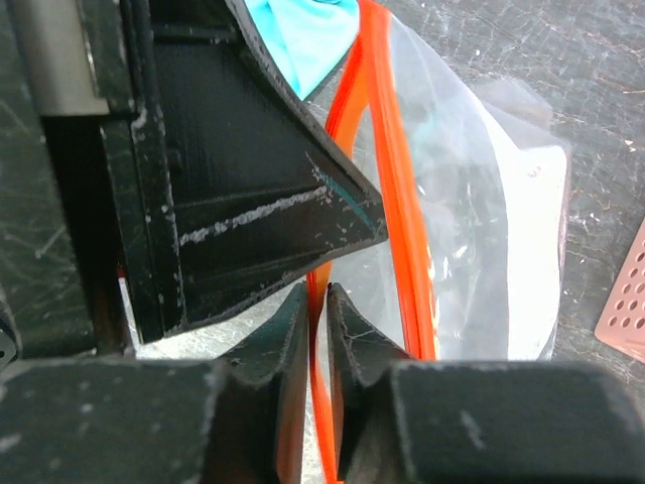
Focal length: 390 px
distance from camera to pixel [134, 249]? [metres] No need to be exact.
approx. 0.07 m
Which of pixel [590, 89] and pixel [82, 224] is at the front, depth-wise?
pixel [82, 224]
For this image, determine the depth of pixel [612, 139]. [metres] No need to be exact.
approx. 0.36 m
Check whether the distance from the camera to pixel [151, 54] is below 0.041 m.
no
Need depth of pixel [319, 20] from the camera. [metres] No need to be exact.
approx. 0.36 m
